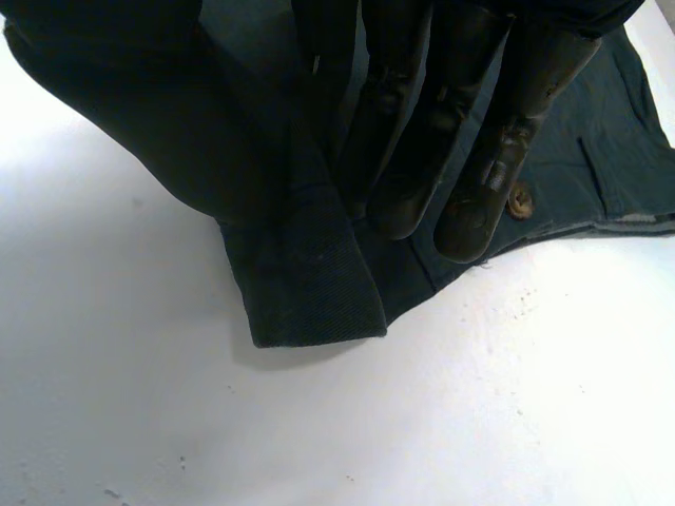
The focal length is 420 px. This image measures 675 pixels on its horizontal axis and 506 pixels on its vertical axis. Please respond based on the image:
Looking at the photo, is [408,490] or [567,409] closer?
[408,490]

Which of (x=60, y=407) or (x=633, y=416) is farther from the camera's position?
(x=633, y=416)

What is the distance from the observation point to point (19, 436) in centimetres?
10.6

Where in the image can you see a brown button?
(517,202)

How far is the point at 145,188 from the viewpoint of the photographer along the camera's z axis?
13.5 cm

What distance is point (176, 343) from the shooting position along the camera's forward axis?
0.411ft

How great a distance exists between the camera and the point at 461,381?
0.164 m

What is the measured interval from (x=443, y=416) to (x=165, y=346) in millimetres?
103

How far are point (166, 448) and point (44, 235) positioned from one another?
0.071 meters

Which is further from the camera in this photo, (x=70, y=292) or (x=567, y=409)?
(x=567, y=409)

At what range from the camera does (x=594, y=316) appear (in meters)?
0.224

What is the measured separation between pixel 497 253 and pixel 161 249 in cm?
15.1

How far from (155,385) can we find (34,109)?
9.3 cm

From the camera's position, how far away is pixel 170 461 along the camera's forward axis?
0.381ft

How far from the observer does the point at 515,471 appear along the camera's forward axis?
0.538 feet

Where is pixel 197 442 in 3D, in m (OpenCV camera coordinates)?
(-0.040, 0.056, 0.120)

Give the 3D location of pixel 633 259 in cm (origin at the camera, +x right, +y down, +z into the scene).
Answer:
(19.5, 0.7, 26.8)

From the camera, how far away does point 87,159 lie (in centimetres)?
13.0
